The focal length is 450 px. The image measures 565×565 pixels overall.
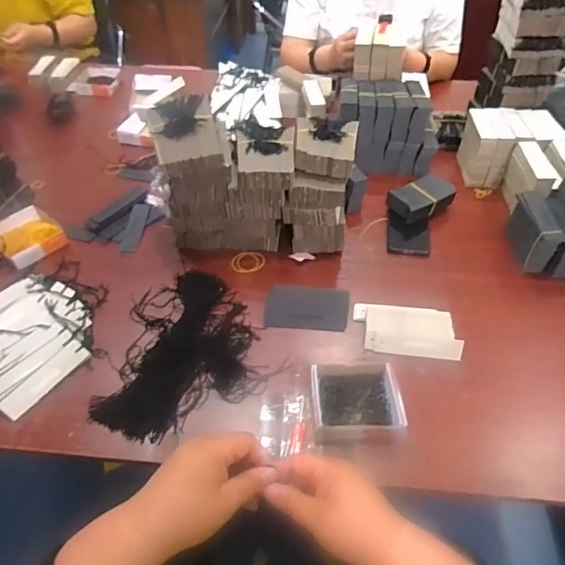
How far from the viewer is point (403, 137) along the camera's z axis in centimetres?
95.9

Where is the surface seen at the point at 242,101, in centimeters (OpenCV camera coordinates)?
(-10.0, -44.9, 115.5)

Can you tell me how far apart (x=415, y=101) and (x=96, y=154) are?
2.356ft

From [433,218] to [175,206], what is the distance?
486 millimetres

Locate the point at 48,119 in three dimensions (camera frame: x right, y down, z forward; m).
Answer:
(-0.585, -0.407, 1.170)

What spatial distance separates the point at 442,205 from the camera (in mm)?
895

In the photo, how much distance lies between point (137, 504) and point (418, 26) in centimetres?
142.3

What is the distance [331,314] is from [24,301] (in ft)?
1.528

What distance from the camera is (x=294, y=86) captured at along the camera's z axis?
45.99 inches

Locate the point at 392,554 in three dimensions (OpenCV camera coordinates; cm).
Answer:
(8.5, 21.2, 34.0)

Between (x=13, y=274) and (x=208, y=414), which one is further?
(x=13, y=274)

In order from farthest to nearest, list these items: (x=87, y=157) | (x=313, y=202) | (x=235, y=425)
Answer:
(x=87, y=157) > (x=313, y=202) > (x=235, y=425)

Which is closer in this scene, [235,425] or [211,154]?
[235,425]

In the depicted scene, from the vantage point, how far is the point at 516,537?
1.105m

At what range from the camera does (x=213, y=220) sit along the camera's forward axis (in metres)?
0.797

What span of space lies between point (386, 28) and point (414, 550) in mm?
1040

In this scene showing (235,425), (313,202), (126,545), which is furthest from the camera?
(313,202)

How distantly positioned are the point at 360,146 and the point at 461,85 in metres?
0.642

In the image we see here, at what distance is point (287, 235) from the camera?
810 mm

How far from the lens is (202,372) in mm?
634

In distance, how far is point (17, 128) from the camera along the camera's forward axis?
1159 millimetres

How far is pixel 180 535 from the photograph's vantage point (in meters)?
0.332
